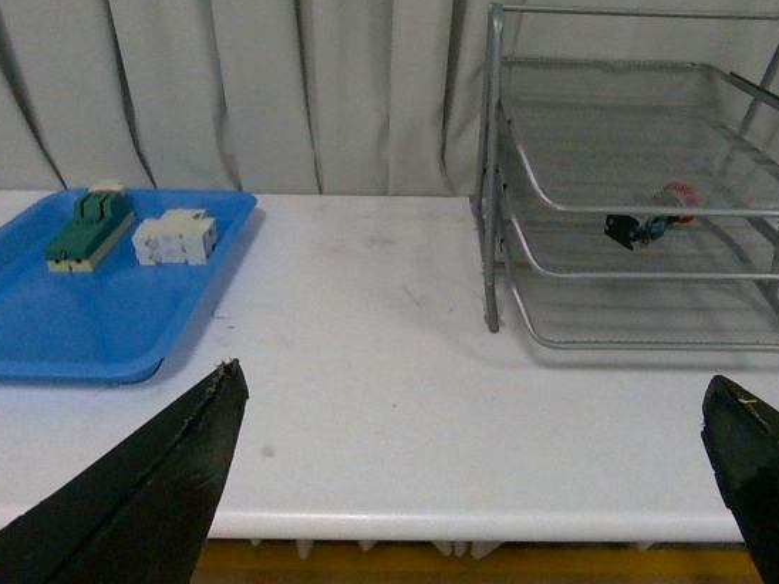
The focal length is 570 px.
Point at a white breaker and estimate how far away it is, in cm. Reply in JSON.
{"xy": [181, 236], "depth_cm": 59.8}
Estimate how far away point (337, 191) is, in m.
0.758
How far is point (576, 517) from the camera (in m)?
0.360
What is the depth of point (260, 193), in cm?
75.7
